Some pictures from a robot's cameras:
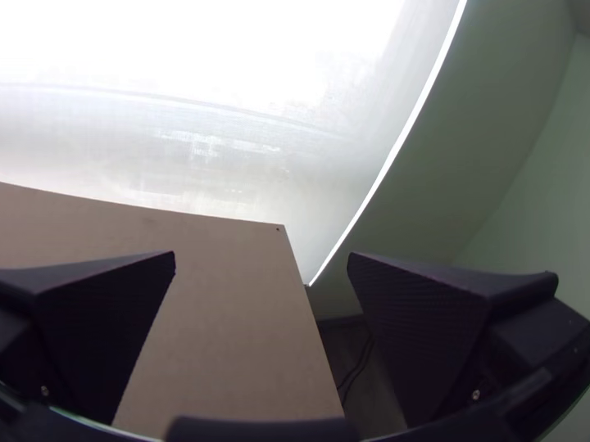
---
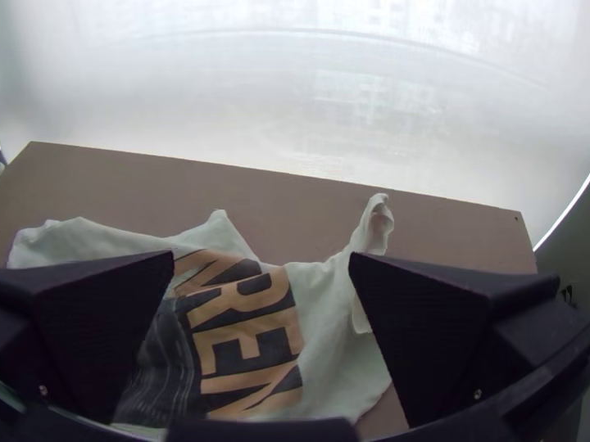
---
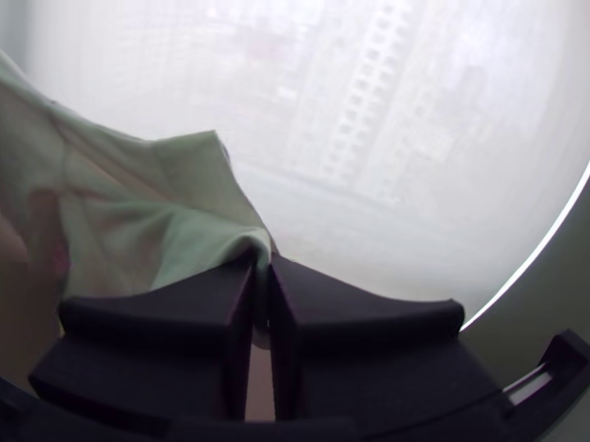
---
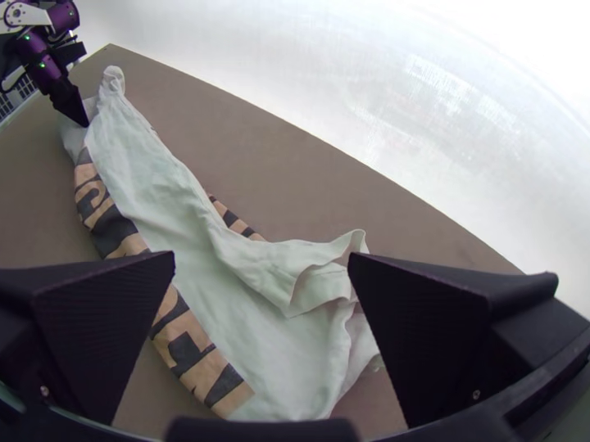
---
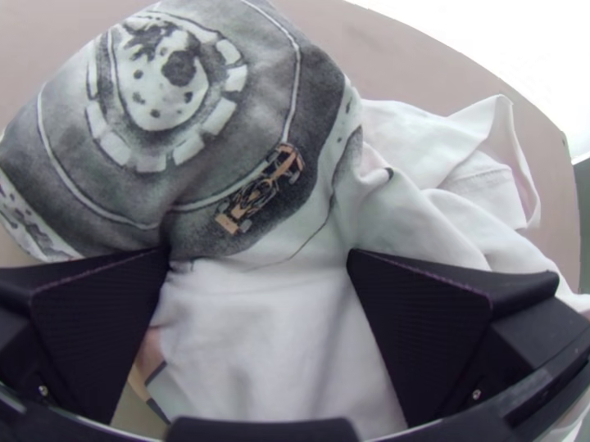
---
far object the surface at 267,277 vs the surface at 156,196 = surface at 267,277
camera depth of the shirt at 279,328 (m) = 0.09
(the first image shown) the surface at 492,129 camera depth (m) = 0.78
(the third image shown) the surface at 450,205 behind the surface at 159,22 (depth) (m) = 0.12
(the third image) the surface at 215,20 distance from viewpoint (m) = 0.39
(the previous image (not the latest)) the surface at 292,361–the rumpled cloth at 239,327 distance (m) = 0.06
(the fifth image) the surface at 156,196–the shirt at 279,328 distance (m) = 0.06
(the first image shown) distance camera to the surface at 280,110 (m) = 0.57
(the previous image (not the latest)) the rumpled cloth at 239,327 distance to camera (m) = 0.25
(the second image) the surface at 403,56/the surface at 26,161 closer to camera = surface at 403,56
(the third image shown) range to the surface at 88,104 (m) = 0.53
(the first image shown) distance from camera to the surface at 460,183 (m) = 0.92
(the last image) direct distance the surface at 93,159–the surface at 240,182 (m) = 0.05
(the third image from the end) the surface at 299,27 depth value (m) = 0.38
